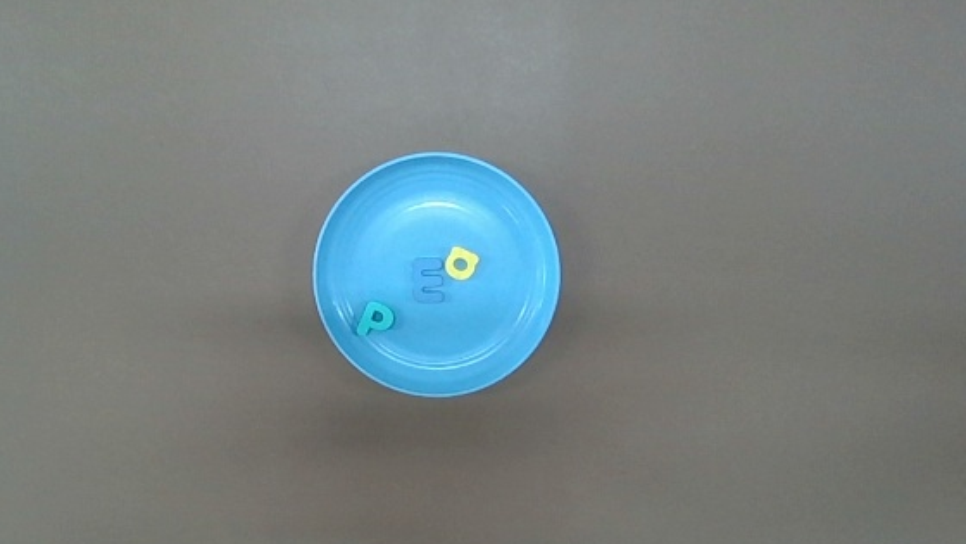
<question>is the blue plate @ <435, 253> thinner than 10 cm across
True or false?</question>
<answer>false</answer>
